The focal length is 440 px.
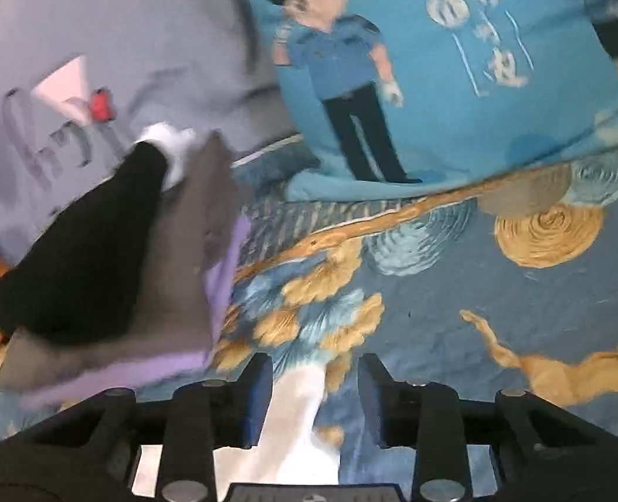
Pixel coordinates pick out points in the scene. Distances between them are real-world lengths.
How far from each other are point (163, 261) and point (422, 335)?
183 mm

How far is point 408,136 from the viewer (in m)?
0.34

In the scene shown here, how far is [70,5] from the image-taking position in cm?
44.8

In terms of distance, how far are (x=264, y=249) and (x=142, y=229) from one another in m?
0.13

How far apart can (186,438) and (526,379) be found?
201 mm

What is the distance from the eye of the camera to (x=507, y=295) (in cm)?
25.5

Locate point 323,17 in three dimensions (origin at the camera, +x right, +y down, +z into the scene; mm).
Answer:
(12, -205, 344)

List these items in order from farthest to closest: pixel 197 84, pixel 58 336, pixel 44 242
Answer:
1. pixel 197 84
2. pixel 44 242
3. pixel 58 336

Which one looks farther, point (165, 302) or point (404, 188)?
point (404, 188)

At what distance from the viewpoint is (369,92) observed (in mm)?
342

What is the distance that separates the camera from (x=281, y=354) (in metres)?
0.30

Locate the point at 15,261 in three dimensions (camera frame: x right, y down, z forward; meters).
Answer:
(-0.522, 0.016, 0.648)

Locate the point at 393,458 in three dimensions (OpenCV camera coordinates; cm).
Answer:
(4.5, 11.1, 21.2)

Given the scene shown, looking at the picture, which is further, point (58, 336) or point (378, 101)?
point (378, 101)

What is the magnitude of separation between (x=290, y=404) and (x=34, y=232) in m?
0.59

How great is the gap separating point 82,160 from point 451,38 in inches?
19.91

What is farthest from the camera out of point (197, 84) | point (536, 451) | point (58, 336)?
point (197, 84)

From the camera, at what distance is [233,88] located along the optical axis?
48.3 centimetres

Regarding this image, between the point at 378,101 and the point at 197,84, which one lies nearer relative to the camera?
the point at 378,101

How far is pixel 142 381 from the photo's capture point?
32.6 centimetres

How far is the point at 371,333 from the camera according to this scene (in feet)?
0.92

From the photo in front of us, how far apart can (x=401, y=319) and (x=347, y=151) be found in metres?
0.17

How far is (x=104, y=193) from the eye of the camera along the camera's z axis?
1.036 ft
